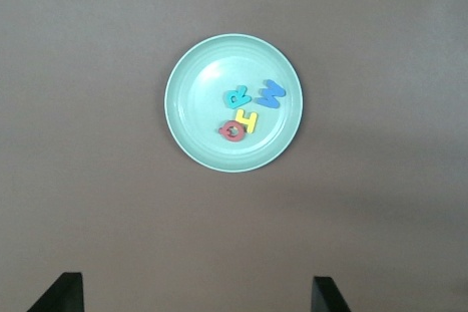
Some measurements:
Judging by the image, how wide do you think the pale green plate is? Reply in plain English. Around 0.200 m, I'd say.
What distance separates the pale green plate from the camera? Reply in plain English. Maybe 0.586 m.
